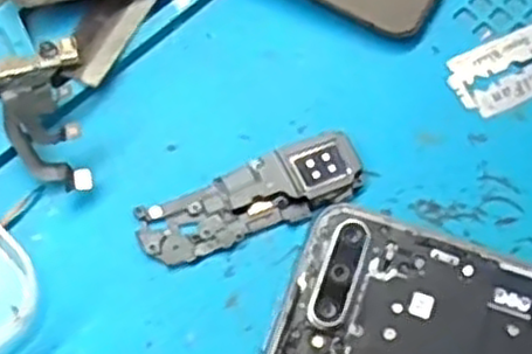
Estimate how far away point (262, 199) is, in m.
0.228
